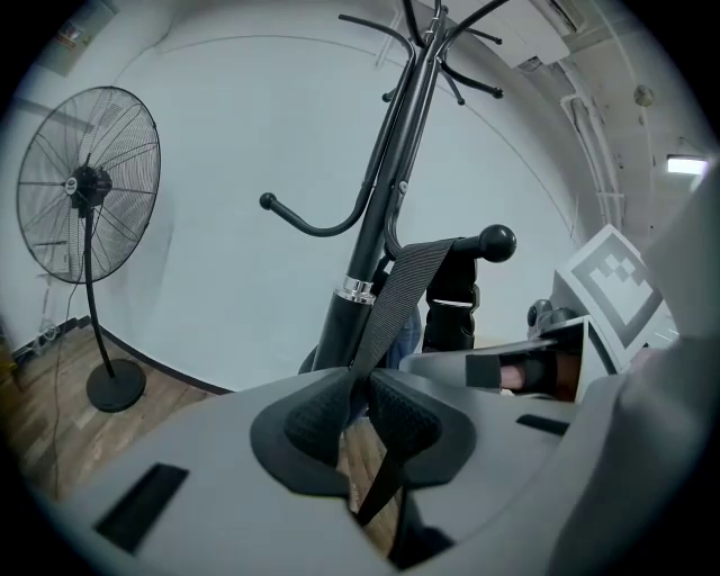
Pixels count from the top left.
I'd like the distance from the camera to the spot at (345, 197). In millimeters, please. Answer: around 694 millimeters
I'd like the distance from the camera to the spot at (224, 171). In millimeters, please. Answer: around 533 millimeters
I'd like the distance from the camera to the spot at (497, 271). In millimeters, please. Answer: around 1080 millimeters
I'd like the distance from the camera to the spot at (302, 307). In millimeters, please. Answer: around 758 millimeters
